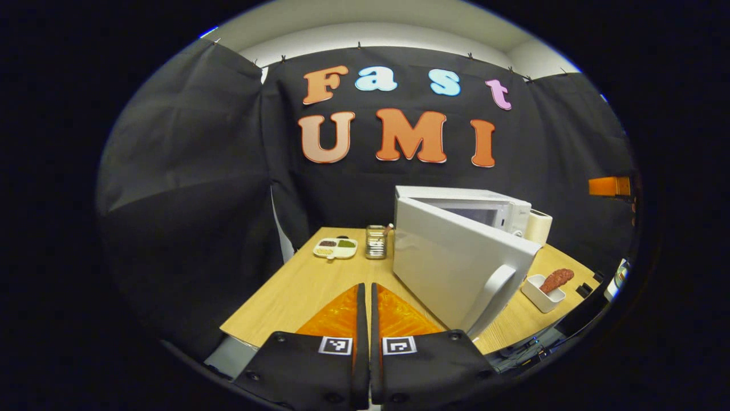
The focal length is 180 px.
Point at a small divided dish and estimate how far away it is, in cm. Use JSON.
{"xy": [333, 249], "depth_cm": 68.6}
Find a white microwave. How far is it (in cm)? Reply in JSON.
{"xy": [487, 207], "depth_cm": 43.4}
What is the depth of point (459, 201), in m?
0.45
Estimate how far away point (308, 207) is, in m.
1.11
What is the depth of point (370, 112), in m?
0.84
